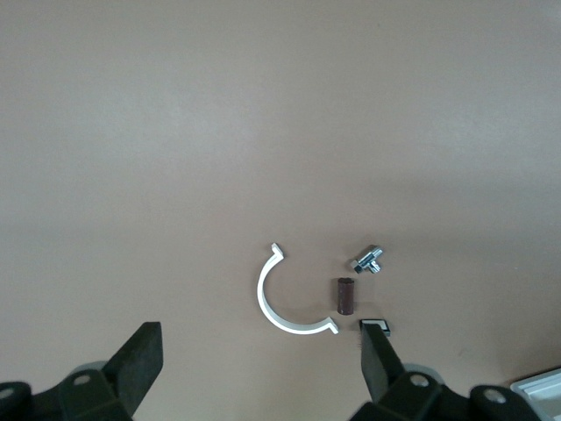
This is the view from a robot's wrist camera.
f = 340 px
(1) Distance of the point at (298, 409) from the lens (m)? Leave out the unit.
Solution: 0.673
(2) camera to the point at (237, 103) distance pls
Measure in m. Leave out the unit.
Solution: 0.576
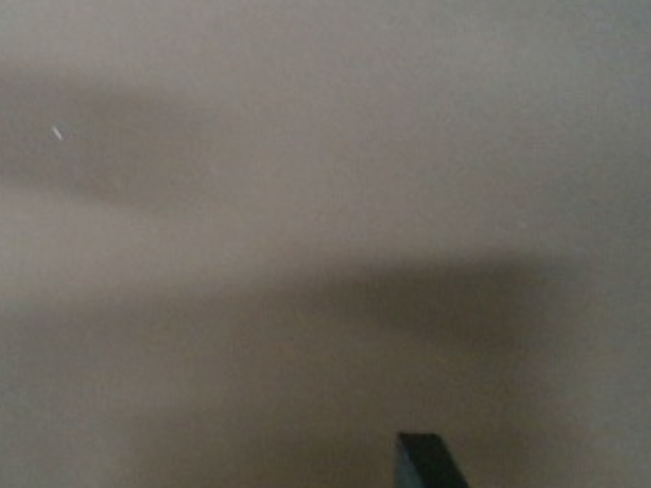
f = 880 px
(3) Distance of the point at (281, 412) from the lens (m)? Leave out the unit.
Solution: 0.318
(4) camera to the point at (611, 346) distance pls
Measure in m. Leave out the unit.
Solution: 0.320
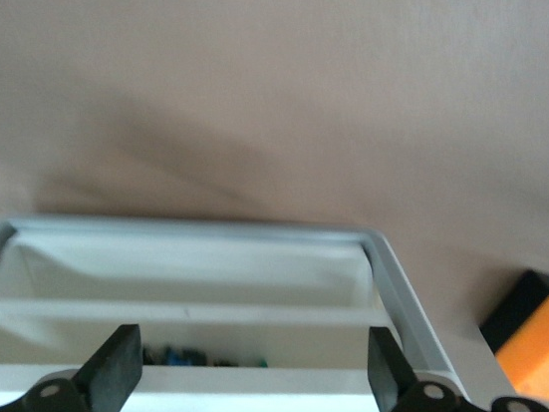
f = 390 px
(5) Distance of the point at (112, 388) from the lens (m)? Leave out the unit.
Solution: 0.126
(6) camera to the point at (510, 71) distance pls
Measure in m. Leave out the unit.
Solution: 0.241
